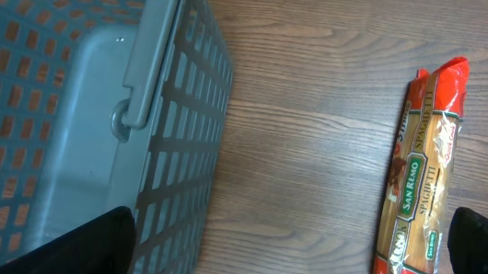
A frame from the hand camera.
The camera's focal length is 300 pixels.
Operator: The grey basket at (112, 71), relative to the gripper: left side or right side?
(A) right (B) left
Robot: (B) left
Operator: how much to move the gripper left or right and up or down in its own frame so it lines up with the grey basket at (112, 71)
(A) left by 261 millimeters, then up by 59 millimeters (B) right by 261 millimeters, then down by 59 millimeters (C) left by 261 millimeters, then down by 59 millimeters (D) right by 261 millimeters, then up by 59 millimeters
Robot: (C) left by 261 millimeters, then down by 59 millimeters
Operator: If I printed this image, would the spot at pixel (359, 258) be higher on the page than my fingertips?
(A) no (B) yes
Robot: (A) no
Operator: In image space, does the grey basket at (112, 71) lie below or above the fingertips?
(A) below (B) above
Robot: (B) above
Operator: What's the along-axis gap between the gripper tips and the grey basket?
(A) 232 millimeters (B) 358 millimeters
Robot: (B) 358 millimeters
